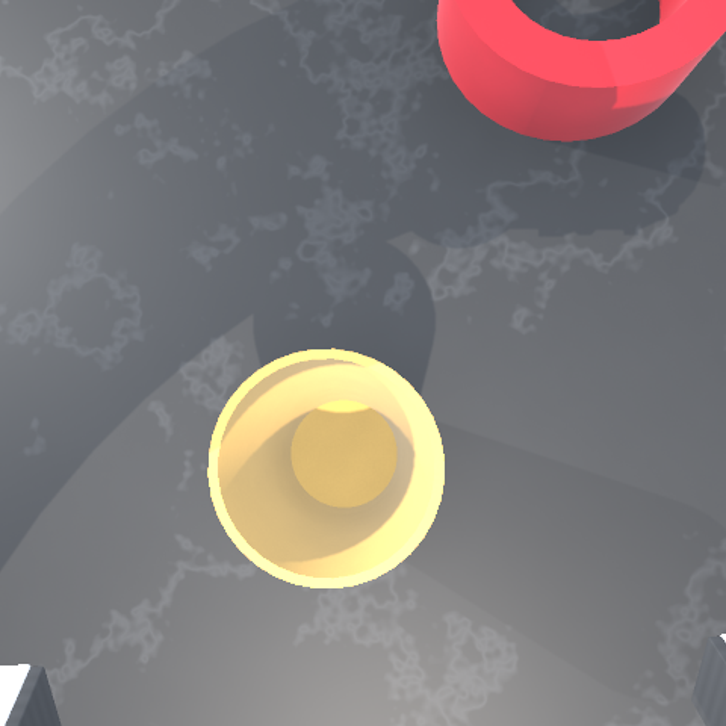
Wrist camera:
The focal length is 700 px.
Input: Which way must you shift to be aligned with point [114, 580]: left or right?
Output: Left.
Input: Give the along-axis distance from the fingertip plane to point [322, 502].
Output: About 158 mm.
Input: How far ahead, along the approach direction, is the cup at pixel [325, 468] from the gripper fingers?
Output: About 165 mm.
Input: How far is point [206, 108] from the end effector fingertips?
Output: About 266 mm.
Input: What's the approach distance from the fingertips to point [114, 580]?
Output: About 154 mm.
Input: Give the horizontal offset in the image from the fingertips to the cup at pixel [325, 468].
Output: Left: 5 mm.
